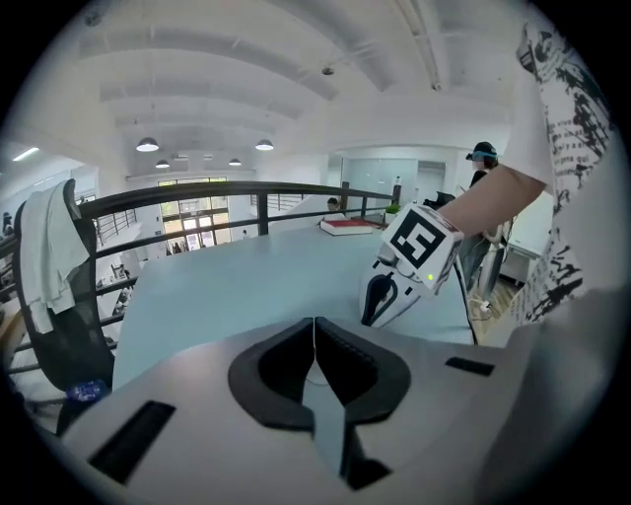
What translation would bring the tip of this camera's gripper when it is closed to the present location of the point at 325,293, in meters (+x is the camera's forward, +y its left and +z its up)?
(0.223, -0.020, -0.050)

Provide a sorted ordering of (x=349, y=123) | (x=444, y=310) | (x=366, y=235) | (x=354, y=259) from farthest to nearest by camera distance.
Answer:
(x=349, y=123), (x=366, y=235), (x=354, y=259), (x=444, y=310)

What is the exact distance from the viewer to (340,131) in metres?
3.557

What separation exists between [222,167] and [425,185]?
7650 mm

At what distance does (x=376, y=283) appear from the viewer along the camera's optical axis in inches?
8.98

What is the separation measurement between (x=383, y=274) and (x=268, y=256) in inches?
15.16

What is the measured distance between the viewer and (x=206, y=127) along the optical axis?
11.025ft

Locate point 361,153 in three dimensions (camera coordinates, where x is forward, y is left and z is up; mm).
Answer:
(4369, -1601, 3205)

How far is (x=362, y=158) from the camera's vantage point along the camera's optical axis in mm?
4713

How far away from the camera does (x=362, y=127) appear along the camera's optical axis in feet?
10.362

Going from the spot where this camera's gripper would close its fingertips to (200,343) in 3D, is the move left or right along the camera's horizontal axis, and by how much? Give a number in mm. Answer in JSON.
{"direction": "left", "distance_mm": 185}

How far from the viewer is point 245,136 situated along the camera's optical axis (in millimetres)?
4529

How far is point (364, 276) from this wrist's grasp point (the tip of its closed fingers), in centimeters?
15.1

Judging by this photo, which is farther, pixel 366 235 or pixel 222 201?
pixel 222 201

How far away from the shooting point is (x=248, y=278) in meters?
0.365

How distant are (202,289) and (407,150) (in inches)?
217.47

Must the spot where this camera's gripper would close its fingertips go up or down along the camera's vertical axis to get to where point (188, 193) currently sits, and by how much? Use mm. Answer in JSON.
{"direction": "up", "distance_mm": 301}

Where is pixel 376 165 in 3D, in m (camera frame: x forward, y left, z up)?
(4.550, -2.170, 2.905)

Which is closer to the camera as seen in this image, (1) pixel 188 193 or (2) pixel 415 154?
(1) pixel 188 193

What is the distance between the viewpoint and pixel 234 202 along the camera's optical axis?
16.436ft

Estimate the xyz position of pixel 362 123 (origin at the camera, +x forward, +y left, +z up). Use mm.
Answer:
(3097, -1269, 3260)

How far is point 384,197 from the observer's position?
2.345 m

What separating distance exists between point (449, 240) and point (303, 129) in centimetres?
567.0

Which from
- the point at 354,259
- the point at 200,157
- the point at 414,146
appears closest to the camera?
the point at 354,259

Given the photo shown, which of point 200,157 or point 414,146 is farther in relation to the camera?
point 200,157

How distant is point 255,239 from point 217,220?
566.7 centimetres

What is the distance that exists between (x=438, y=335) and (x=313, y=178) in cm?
519.9
